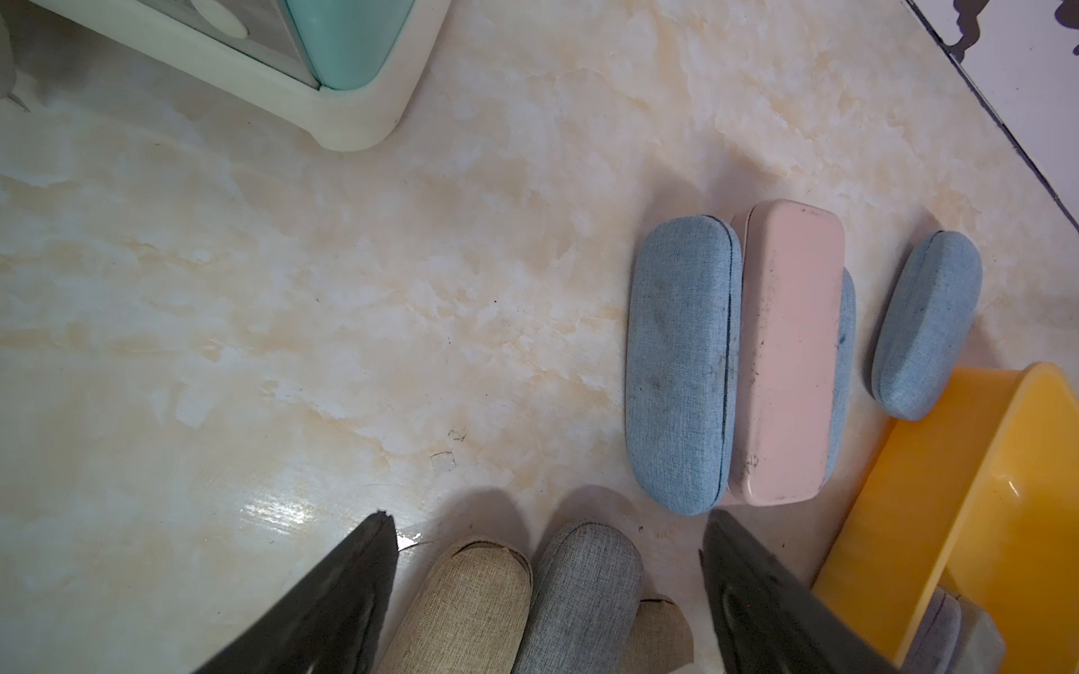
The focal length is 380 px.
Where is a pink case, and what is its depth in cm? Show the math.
Position in the image: (792, 235)
Edge pixels: (784, 502), (789, 201)
Apparent span = sqrt((789 - 784)^2 + (502 - 201)^2) = 301 px
Real span ≈ 15.7 cm
Distance from the camera = focal length * real span / apparent span = 380 * 15.7 / 301 = 19.8 cm
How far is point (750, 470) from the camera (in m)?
0.202
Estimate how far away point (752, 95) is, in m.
0.272
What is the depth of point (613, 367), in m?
0.241
